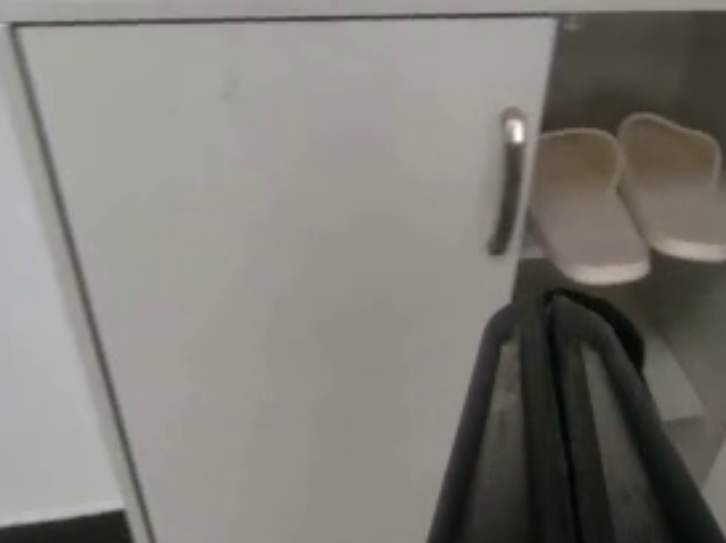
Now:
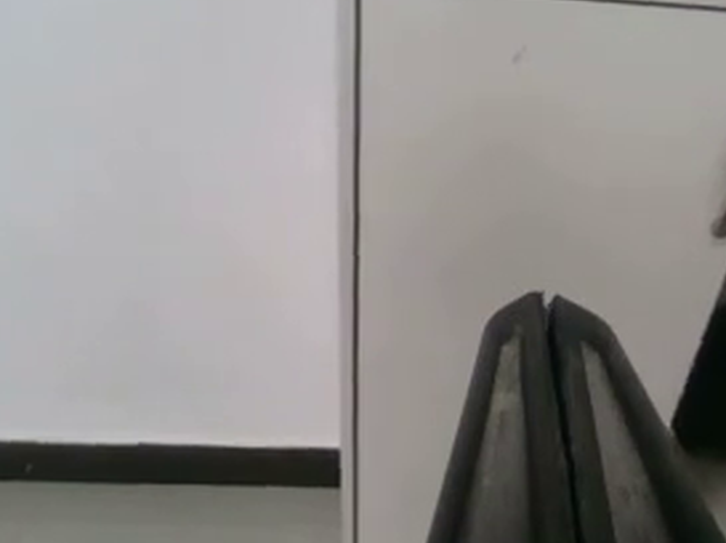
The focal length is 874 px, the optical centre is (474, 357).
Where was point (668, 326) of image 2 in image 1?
[463, 347]
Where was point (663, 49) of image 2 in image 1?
[392, 64]
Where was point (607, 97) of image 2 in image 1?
[341, 121]
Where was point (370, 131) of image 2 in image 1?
[72, 190]
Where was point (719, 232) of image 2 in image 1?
[493, 250]
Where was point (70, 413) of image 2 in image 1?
out of view
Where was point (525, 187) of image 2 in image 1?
[270, 228]
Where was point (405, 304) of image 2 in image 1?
[164, 369]
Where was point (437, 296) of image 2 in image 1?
[199, 355]
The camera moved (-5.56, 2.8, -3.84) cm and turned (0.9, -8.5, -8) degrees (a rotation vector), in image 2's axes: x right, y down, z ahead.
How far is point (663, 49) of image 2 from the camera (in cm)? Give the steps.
In image 1: (392, 64)
Lens distortion: small
With the camera's turn undone = (392, 64) rotated by (-0.9, 8.5, 8) degrees = (562, 80)
Parallax in x = 562 - 663 = -101 px
Pixels from centre = 562 - 474 = 88 px
Depth = (focal length * move right - pixels from centre * move ahead) / parallax = (874 * (-5.56) - 88 * (-3.84)) / (-101) = (-4859.44 - (-337.92)) / (-101) = -4521.52 / (-101) = 44.8 cm
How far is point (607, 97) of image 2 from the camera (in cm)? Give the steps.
In image 1: (341, 121)
Lens distortion: small
With the camera's turn undone = (341, 121) rotated by (-0.9, 8.5, 8) degrees = (504, 131)
Parallax in x = 504 - 607 = -103 px
Pixels from centre = 504 - 474 = 30 px
Depth = (focal length * move right - pixels from centre * move ahead) / parallax = (874 * (-5.56) - 30 * (-3.84)) / (-103) = (-4859.44 - (-115.2)) / (-103) = -4744.24 / (-103) = 46.1 cm
